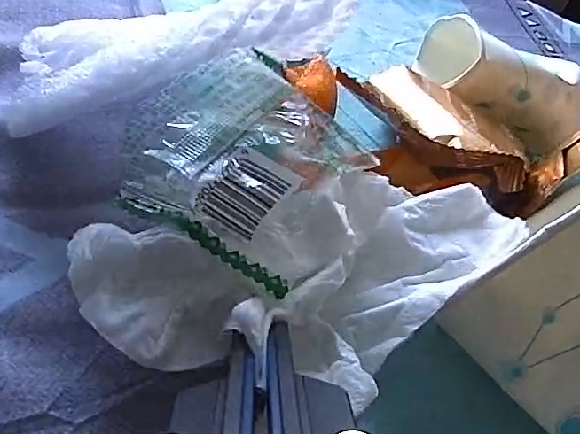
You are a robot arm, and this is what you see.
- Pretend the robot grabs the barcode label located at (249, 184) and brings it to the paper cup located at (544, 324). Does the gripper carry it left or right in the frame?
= right
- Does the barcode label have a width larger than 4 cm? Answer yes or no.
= No.
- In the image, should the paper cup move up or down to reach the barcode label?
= up
